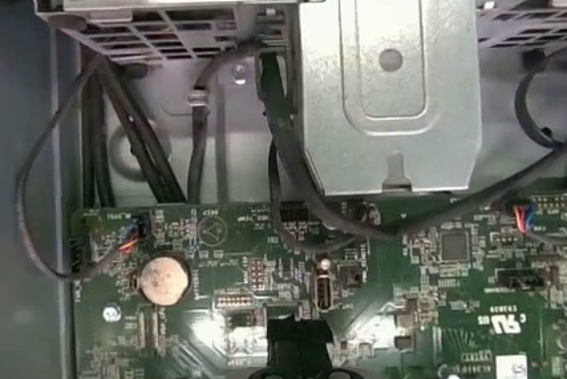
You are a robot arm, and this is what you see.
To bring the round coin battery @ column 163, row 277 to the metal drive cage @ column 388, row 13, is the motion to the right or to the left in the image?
right
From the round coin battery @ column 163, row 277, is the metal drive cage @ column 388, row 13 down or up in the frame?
up
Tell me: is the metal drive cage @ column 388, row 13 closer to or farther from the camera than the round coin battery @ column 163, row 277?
closer
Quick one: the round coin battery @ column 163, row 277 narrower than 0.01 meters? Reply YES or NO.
NO
